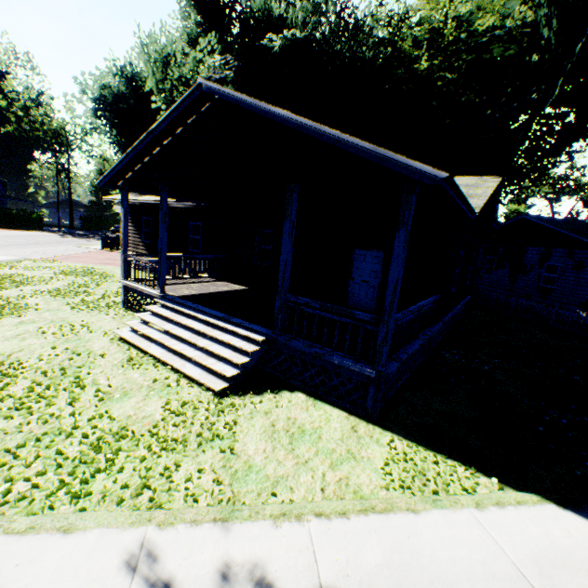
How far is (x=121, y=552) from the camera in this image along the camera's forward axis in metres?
3.00

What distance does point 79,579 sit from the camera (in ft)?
8.98

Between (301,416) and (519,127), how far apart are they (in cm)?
2392

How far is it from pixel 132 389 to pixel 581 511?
24.9 feet

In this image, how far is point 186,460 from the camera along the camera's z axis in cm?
438

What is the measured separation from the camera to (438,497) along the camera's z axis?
4.15 meters

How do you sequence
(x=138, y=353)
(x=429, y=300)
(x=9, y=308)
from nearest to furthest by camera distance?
(x=138, y=353) → (x=429, y=300) → (x=9, y=308)

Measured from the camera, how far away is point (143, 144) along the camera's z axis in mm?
8646

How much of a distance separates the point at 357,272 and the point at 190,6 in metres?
22.8

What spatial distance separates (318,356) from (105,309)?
8.76m

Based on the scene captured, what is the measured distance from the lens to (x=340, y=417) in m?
5.89

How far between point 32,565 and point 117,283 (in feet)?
48.4

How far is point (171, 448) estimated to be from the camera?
14.8ft

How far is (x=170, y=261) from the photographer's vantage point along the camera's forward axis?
17.9 meters

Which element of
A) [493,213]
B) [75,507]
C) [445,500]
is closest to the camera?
[75,507]

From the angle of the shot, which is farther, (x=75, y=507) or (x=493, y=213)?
(x=493, y=213)

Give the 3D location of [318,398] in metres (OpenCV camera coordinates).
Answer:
(0.54, 2.29, 6.49)

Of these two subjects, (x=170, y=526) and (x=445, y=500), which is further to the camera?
(x=445, y=500)

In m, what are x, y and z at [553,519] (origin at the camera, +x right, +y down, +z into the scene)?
(3.44, 3.00, 3.96)

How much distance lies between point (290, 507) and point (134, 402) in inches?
141

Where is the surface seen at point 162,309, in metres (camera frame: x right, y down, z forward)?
(-4.01, 0.48, 9.07)

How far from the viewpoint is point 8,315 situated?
929cm

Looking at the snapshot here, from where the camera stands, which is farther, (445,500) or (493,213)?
(493,213)
